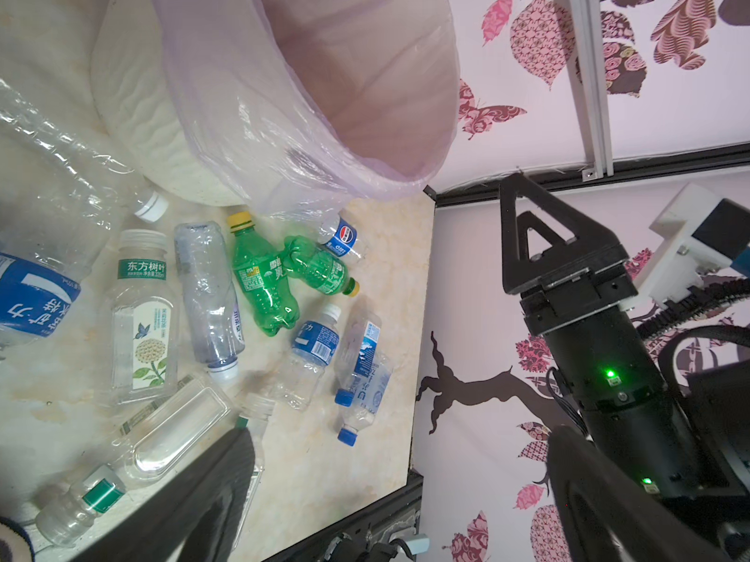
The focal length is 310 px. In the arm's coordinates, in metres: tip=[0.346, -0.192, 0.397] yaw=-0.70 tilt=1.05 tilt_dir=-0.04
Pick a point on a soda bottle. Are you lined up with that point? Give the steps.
Soda bottle: at (259, 272)
Where the gripper would land if lowered vertically: (81, 346)
Gap right in the picture ≈ 0.151 m
Gap up in the picture ≈ 0.076 m
Picture right, in the arm's axes = (cos(yaw), sin(yaw)) = (cos(-0.70), sin(-0.70)) = (0.765, -0.644)
Picture up, in the arm's axes = (-sin(yaw), cos(yaw)) = (0.644, 0.765)
Move = gap right × picture right + gap up × picture up = 0.151 × (0.765, -0.644) + 0.076 × (0.644, 0.765) = (0.164, -0.039) m
Goal = tip + move = (0.346, -0.192) + (0.164, -0.039) = (0.510, -0.231) m
Length of the move = √(0.164² + (-0.039)²) = 0.169 m
Lined up (within 0.02 m)? 0.169 ≥ 0.02, so no
